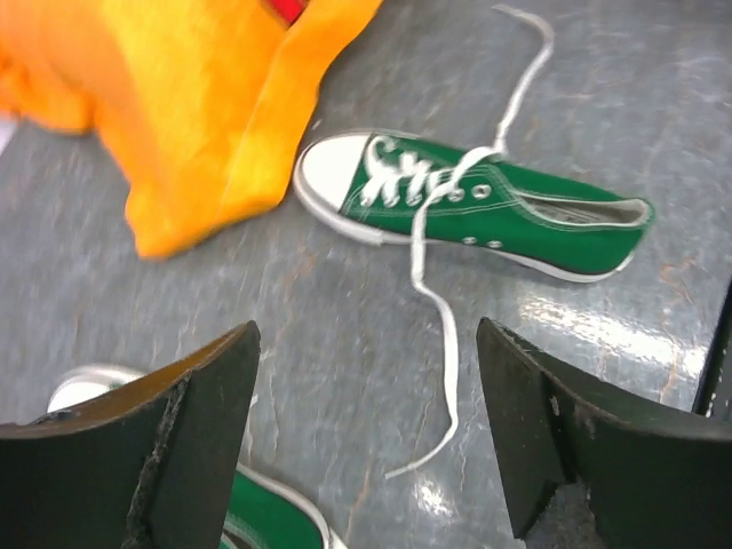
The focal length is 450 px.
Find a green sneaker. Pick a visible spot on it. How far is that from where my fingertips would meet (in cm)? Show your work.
Where the fingertips would meet: pixel (367, 332), depth ≈ 14.9 cm
Green sneaker: pixel (364, 182), depth ≈ 33.9 cm
Ahead = object depth − fingertip depth = 33.9 − 14.9 = 19.0 cm
Right of the fingertips ≈ -0.5 cm
Down from the fingertips ≈ -8.9 cm
Distance = √(ahead² + right² + down²) = √(19.0² + (-0.5)² + (-8.9)²) = 21.0 cm
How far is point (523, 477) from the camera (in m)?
0.105
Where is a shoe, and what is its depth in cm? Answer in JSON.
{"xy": [268, 517], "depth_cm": 28.2}
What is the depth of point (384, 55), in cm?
42.2
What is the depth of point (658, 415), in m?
0.073
